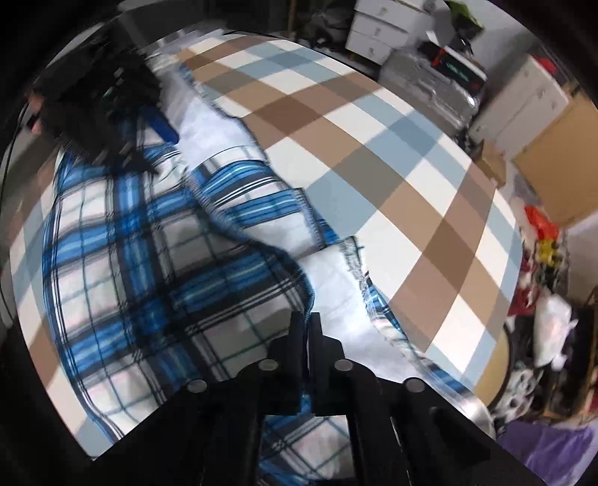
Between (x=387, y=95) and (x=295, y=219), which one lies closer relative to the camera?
(x=295, y=219)

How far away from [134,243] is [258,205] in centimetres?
10.9

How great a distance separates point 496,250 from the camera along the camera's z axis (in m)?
0.22

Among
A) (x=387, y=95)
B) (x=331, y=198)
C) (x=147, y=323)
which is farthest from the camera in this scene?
(x=387, y=95)

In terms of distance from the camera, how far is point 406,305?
0.619 ft

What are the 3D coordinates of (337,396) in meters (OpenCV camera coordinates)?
(0.011, 0.047, 0.068)

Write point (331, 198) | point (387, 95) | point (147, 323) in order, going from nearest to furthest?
point (147, 323), point (331, 198), point (387, 95)

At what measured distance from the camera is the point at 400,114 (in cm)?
26.5

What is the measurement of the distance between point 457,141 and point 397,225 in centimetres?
108.3

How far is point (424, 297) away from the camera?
0.19 m

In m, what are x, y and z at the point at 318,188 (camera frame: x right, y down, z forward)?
(0.012, -0.065, 0.208)

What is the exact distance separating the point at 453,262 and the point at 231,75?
15.03 inches

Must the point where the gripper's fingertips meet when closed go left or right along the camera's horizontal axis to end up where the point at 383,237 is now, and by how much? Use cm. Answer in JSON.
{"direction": "right", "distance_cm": 7.0}

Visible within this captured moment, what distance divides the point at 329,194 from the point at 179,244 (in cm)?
13.7

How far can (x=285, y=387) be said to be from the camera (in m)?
0.07

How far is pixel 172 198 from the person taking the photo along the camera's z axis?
16.9 centimetres

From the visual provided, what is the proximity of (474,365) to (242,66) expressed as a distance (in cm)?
50.8

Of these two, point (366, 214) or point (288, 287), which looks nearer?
point (288, 287)

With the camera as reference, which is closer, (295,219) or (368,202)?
(295,219)

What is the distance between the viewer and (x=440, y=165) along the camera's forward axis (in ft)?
0.80

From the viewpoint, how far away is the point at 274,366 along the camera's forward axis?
7.6 centimetres

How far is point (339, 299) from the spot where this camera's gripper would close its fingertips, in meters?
0.03

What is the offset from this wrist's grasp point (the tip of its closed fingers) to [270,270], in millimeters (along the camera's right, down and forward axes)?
(-25, -28, 29)

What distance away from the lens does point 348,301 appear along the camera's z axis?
15.2 cm

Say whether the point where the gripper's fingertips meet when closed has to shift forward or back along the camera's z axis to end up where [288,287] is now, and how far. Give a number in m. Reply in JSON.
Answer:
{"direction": "forward", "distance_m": 0.025}

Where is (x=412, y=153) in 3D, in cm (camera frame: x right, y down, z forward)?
(13.1, -12.8, 24.1)

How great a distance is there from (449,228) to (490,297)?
0.10m
